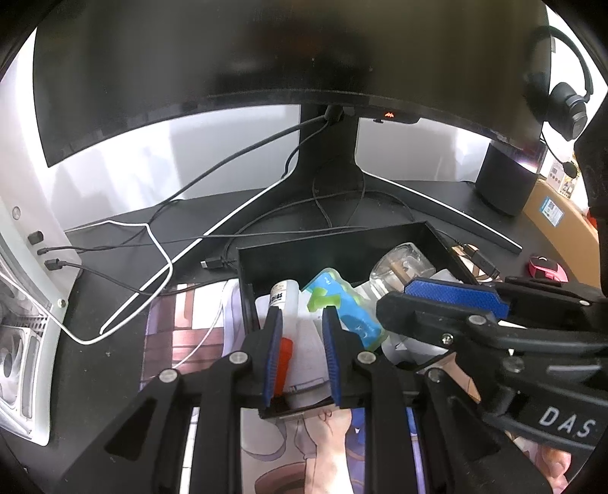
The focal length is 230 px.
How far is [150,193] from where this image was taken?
47.7cm

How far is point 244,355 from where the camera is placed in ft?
0.259

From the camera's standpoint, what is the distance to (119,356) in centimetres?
16.2

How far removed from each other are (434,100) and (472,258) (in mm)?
219

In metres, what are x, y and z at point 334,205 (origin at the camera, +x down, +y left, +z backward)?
(-0.072, -0.050, -0.346)

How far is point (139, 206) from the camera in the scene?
0.490 m

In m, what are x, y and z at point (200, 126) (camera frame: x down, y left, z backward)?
(-0.265, 0.214, -0.405)

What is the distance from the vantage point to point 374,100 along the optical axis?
146mm

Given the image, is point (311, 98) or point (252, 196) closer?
point (311, 98)

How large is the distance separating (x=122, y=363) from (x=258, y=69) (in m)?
0.275

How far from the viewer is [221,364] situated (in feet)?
0.238

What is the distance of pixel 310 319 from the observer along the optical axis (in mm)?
172

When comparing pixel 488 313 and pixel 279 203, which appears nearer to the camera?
pixel 488 313

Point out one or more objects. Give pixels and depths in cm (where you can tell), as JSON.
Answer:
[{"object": "speaker", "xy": [505, 182]}, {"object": "white bottle", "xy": [284, 295], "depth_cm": 16.5}, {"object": "large curved monitor", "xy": [266, 57], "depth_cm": 11.2}, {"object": "black stand", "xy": [327, 160], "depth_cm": 33.3}, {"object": "black open box", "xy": [342, 239], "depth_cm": 18.7}]

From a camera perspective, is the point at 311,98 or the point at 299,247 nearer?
the point at 311,98

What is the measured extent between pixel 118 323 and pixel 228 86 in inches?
9.70

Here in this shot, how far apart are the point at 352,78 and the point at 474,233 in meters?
0.326

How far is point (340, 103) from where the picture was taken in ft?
0.477
